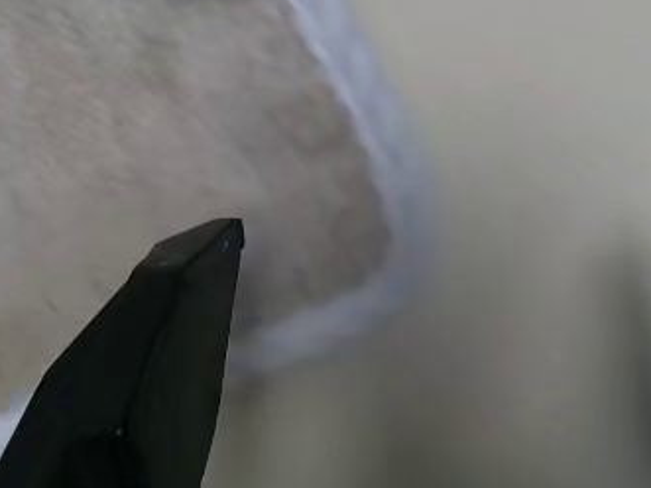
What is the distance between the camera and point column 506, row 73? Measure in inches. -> Approximately 7.1 inches
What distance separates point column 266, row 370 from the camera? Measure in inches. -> Approximately 6.7 inches
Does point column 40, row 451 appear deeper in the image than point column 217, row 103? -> No
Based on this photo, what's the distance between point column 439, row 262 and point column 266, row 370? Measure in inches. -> Approximately 1.7 inches
